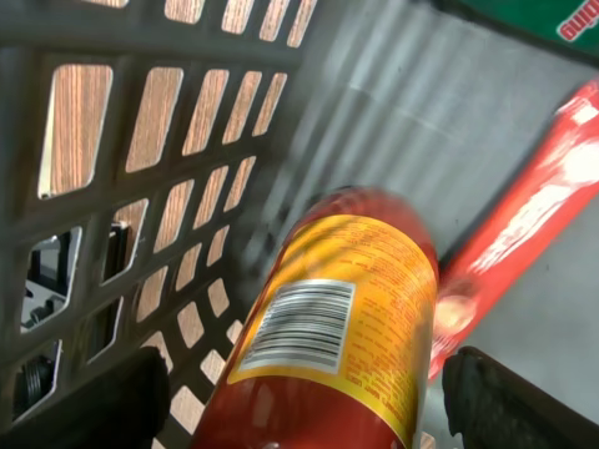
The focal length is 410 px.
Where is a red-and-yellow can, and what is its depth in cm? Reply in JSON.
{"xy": [336, 337], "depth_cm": 9.1}
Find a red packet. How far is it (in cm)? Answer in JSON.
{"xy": [548, 198], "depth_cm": 15.2}
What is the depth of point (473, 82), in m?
0.16
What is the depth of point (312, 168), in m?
0.18
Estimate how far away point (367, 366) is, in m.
0.09
